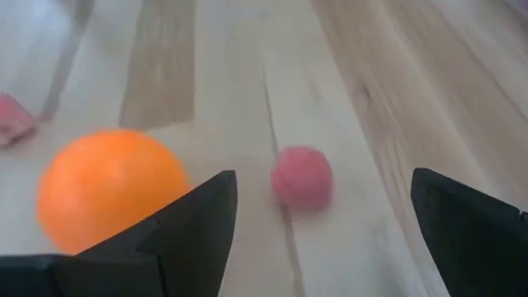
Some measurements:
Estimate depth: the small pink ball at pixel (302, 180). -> 13.5 cm
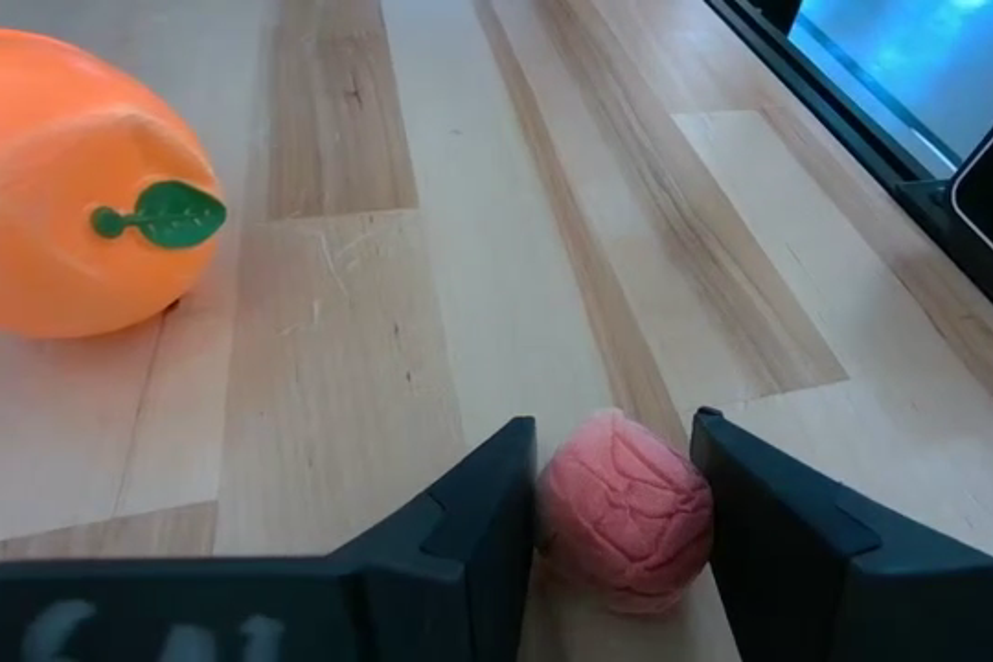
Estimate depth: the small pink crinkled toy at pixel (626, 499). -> 8.7 cm
